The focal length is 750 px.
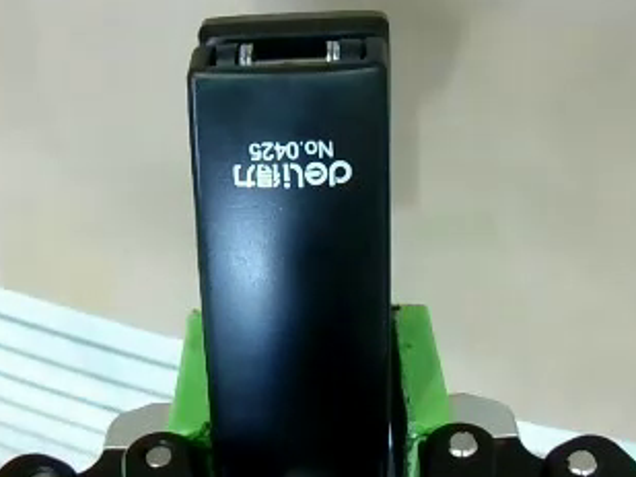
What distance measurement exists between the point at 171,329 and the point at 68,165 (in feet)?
0.224

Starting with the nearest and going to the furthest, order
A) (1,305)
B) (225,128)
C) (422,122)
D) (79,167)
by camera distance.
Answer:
(225,128)
(422,122)
(79,167)
(1,305)

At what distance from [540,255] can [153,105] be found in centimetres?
12.0

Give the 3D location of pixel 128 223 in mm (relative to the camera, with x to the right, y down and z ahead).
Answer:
(-59, -4, 232)

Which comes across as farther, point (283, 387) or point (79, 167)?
point (79, 167)

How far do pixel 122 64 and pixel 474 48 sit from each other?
0.315ft

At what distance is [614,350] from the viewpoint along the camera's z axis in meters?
0.230

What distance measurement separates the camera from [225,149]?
101 mm

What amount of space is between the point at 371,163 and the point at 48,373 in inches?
17.44

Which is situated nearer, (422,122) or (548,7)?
(548,7)

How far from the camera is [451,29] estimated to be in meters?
0.181

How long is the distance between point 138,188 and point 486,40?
0.111 m

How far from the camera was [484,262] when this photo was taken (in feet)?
0.719

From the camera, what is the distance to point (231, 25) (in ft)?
0.359

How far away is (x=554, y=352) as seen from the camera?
23.4 cm

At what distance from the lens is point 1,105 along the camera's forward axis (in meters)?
0.214

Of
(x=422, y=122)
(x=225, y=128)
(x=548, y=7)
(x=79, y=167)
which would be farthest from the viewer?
(x=79, y=167)

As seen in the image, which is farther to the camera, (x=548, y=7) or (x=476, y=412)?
(x=548, y=7)

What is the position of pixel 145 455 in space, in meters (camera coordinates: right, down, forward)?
(-0.025, 0.032, 0.105)

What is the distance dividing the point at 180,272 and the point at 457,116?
0.337 ft

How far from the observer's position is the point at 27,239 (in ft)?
0.800

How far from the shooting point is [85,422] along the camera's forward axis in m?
0.511

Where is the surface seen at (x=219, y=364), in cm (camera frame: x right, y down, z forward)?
(-1.4, 1.9, 10.9)
